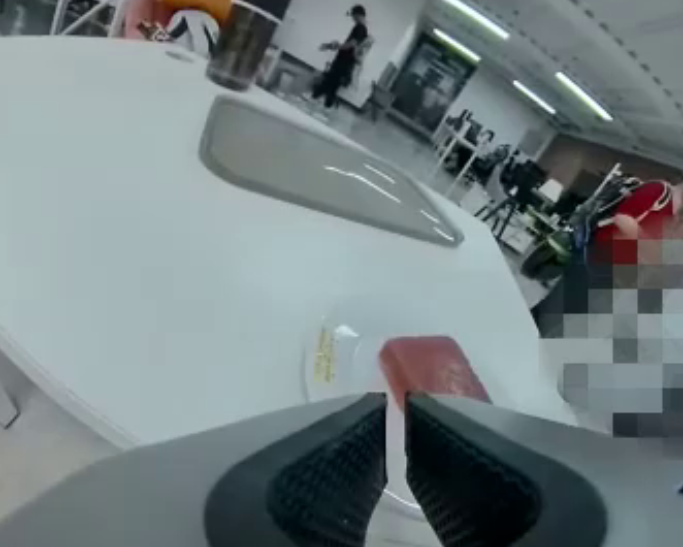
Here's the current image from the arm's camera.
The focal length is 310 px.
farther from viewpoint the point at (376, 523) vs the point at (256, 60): The point at (256, 60)
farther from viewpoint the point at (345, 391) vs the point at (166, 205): The point at (166, 205)
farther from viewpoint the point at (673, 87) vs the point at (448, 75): The point at (448, 75)
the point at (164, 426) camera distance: 119 millimetres
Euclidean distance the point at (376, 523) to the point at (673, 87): 4532 millimetres
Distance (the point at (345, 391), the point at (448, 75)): 5418 millimetres
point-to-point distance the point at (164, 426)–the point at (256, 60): 564 millimetres
